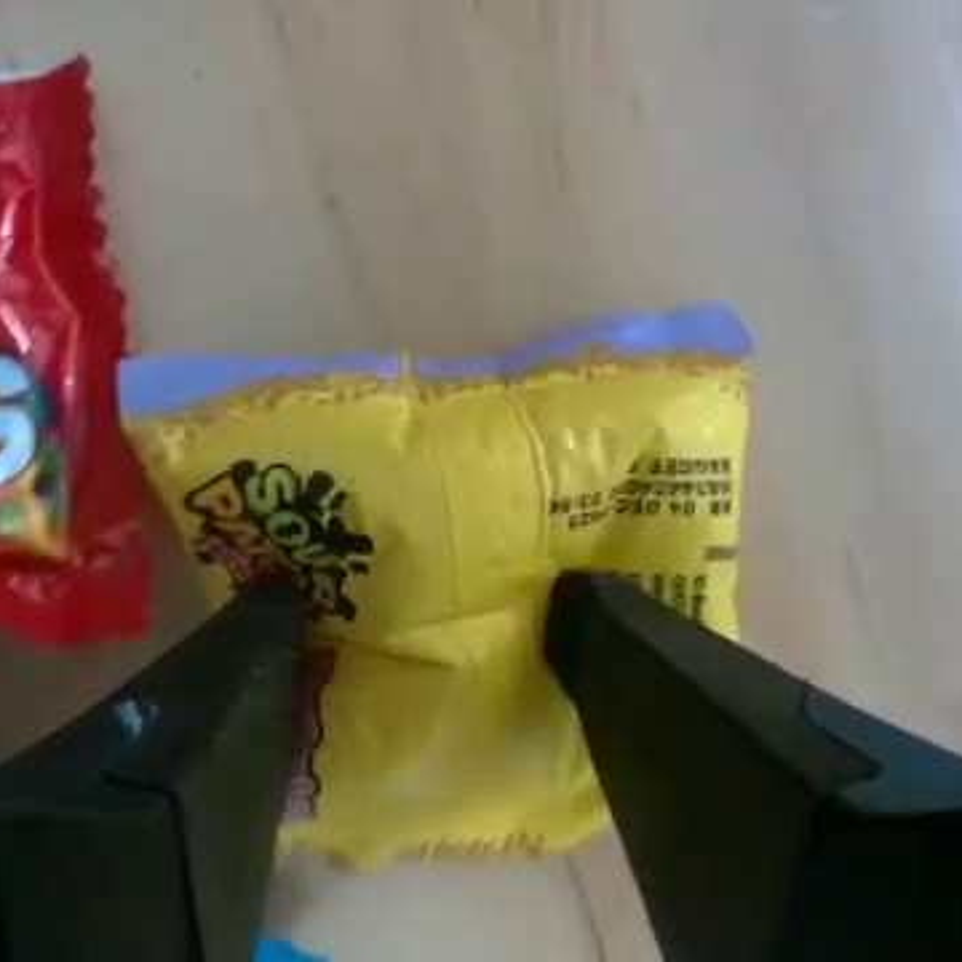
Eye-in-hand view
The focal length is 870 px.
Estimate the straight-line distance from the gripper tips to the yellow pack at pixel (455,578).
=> 1.7cm
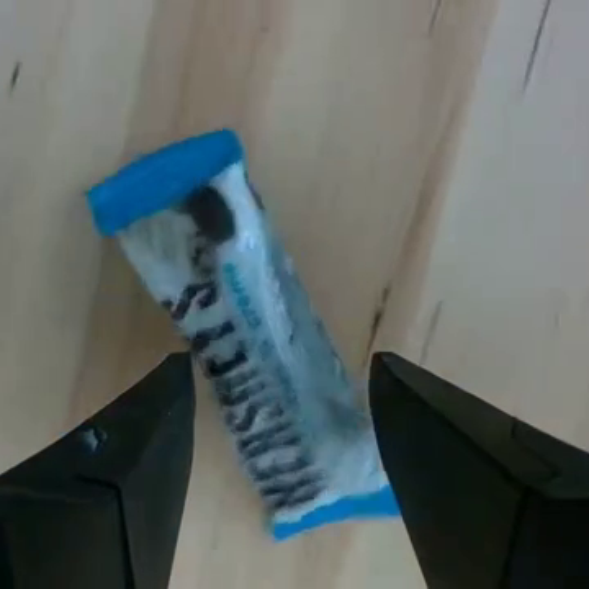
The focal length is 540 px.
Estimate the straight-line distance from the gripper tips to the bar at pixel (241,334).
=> 1.6cm
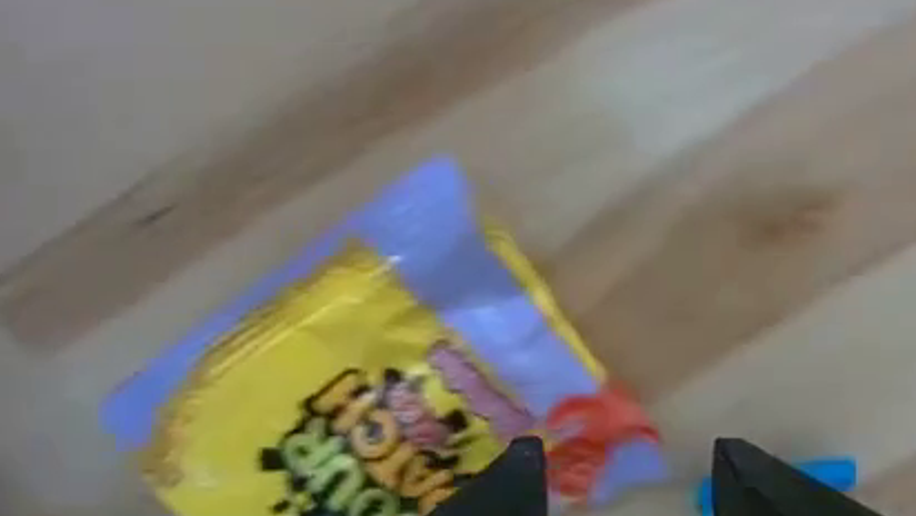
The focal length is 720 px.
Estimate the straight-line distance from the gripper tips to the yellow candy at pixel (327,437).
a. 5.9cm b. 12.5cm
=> a. 5.9cm
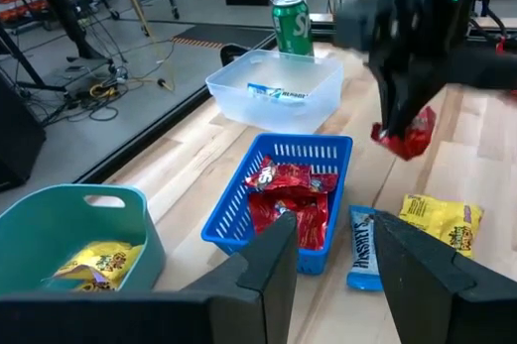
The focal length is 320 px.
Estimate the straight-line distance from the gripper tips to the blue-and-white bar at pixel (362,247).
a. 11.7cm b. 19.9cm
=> b. 19.9cm
